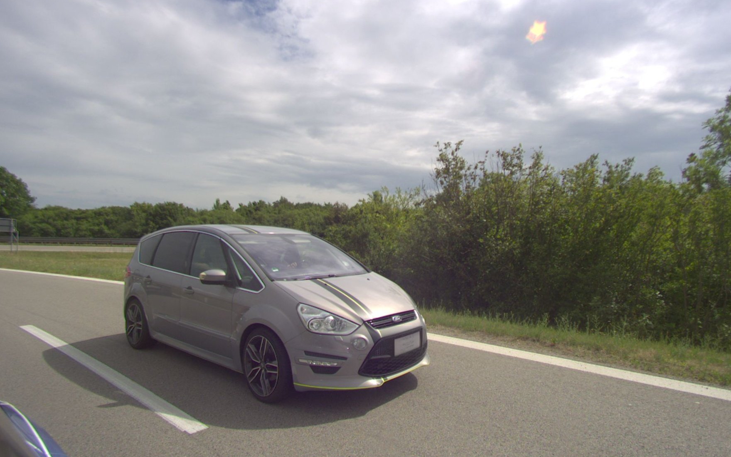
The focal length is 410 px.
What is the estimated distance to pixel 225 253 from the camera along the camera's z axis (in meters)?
6.10

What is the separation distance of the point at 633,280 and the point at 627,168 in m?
2.84

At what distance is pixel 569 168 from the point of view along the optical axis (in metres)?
10.5

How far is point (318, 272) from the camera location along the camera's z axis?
538 centimetres

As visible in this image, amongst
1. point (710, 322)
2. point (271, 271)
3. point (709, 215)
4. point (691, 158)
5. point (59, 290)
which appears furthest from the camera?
point (691, 158)

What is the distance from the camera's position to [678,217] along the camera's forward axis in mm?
9286

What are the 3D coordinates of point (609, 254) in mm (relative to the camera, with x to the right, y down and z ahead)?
(5712, 592, 9702)

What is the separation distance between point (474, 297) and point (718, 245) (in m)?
5.51

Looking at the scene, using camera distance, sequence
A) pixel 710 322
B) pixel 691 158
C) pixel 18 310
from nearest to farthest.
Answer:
pixel 18 310
pixel 710 322
pixel 691 158

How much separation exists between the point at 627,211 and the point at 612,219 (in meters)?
0.35

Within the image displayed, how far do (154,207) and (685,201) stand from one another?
73.1 meters

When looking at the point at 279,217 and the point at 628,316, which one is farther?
the point at 279,217

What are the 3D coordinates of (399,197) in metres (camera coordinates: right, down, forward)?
(1.49, -1.31, 17.88)

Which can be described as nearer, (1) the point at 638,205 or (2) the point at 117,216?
(1) the point at 638,205

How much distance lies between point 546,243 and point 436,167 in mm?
4503

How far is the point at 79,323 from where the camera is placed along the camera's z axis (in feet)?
23.8

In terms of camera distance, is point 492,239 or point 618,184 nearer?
point 618,184

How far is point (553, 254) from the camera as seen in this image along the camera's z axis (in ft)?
33.9

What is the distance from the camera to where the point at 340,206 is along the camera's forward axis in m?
71.8

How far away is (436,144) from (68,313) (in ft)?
32.2

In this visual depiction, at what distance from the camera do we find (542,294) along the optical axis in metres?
11.5

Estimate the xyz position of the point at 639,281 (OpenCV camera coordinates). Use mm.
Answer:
(6930, 1313, 10484)

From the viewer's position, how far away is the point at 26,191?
240ft
